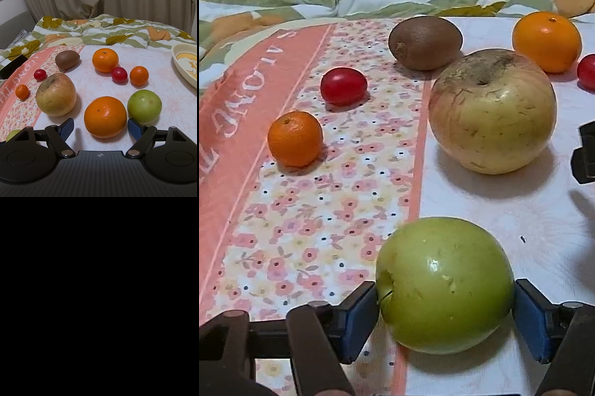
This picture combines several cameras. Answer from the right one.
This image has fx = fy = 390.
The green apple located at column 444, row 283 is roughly 0.050 meters across.
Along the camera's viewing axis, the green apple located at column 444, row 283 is 0.126 meters out.
